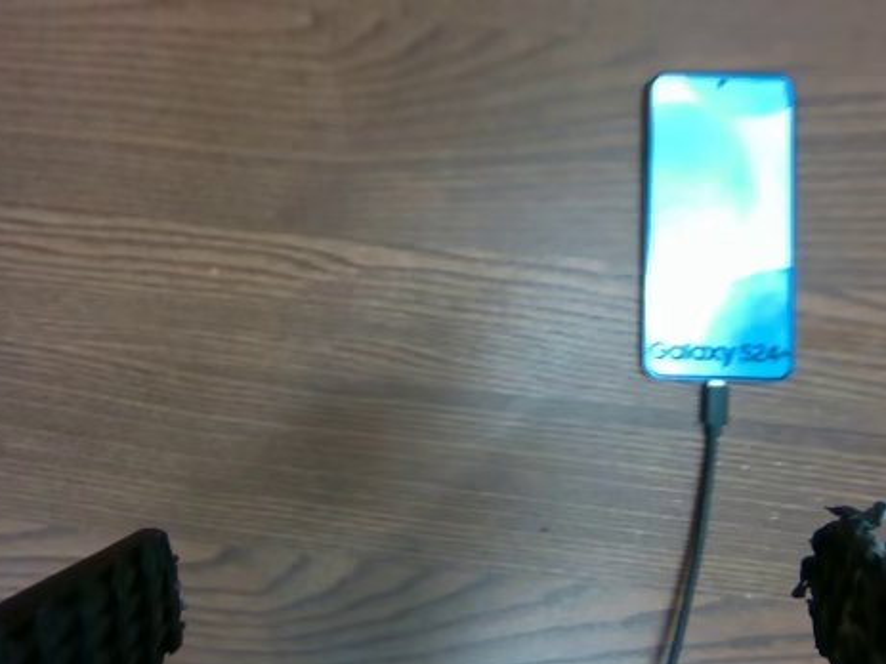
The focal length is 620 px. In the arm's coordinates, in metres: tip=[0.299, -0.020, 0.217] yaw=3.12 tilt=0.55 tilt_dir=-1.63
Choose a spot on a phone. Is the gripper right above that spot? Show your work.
Phone: pixel (718, 323)
Spot straight below the gripper: (464, 452)
Error right in the picture ≈ 0.127 m
Error up in the picture ≈ 0.066 m
Picture right, in the arm's axes = (cos(yaw), sin(yaw)) = (cos(3.12), sin(3.12)) = (-1.000, 0.022)
Picture up, in the arm's axes = (-sin(yaw), cos(yaw)) = (-0.022, -1.000)
Move = error right × picture right + error up × picture up = 0.127 × (-1.000, 0.022) + 0.066 × (-0.022, -1.000) = (-0.128, -0.063) m
New position = tip + move = (0.299, -0.020) + (-0.128, -0.063) = (0.171, -0.083) m
Distance to move = √((-0.128)² + (-0.063)²) = 0.143 m
Lined up (within 0.02 m)? 0.143 ≥ 0.02, so no
